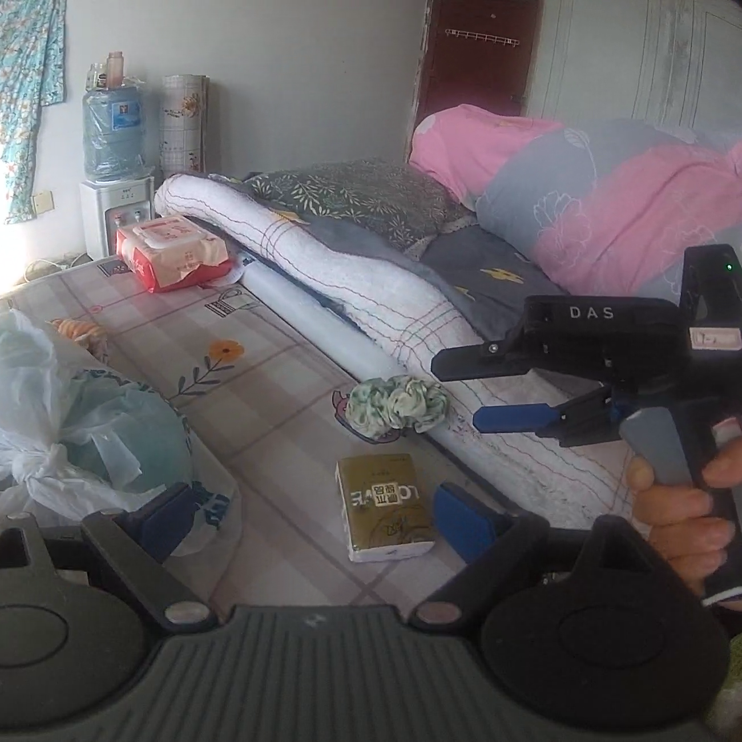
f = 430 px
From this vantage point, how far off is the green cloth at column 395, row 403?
Around 31 cm.
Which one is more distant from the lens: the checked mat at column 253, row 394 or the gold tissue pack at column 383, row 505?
Farther: the checked mat
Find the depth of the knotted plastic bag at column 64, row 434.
Around 20 cm.
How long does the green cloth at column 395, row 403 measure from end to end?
Roughly 8 cm.
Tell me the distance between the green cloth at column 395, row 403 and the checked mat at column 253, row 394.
About 13 cm apart.
